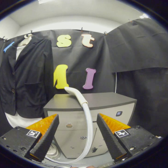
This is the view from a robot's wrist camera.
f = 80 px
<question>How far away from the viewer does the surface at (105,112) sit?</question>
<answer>about 0.33 m</answer>
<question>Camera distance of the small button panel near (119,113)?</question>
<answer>about 0.35 m</answer>
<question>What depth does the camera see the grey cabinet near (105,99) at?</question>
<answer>about 0.44 m</answer>
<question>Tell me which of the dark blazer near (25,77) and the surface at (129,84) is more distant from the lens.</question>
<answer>the surface at (129,84)</answer>
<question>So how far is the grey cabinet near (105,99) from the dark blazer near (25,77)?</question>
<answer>about 0.50 m</answer>
